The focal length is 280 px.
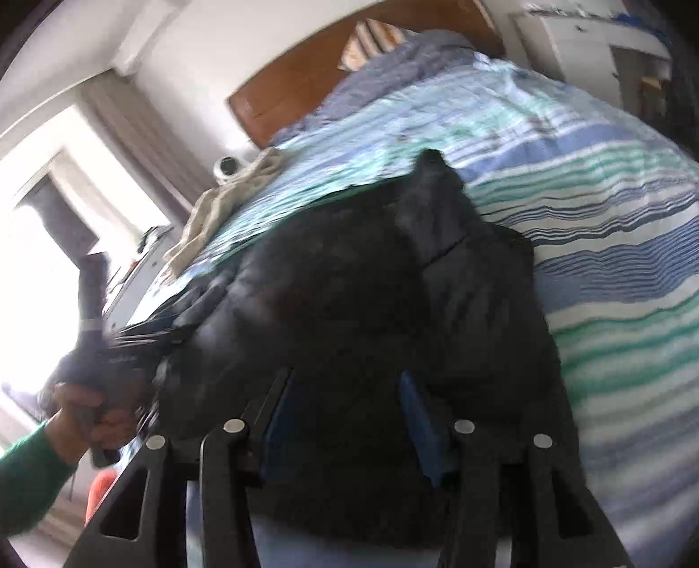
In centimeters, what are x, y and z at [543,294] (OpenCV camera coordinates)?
(13.2, 0.5, 15.2)

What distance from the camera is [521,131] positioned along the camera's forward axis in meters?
0.298

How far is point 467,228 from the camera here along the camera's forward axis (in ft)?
0.544

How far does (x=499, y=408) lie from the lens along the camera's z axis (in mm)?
101

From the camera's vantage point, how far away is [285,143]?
1.352m

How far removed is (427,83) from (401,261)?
1.091 m

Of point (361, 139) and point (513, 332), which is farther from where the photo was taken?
point (361, 139)

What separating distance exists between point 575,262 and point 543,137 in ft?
0.759

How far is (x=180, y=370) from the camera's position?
0.606ft

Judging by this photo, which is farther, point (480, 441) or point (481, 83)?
point (481, 83)

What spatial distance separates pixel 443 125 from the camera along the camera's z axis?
46.2cm

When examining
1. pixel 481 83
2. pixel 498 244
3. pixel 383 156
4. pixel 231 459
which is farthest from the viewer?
pixel 481 83

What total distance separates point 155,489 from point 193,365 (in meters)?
0.164

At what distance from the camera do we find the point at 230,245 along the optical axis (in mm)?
572

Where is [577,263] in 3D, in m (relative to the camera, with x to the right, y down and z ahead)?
(0.168, -0.018, 0.149)

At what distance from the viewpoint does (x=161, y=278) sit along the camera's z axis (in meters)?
0.792

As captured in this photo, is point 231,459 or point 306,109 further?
point 306,109

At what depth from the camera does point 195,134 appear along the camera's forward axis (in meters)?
1.765

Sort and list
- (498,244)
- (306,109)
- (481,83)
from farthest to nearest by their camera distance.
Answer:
(306,109), (481,83), (498,244)

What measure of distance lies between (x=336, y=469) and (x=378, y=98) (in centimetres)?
134.3

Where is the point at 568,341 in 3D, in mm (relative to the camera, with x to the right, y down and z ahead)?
(131, 32, 121)

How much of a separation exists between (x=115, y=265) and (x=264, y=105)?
1.995 meters

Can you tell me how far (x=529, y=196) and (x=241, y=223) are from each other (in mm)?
639
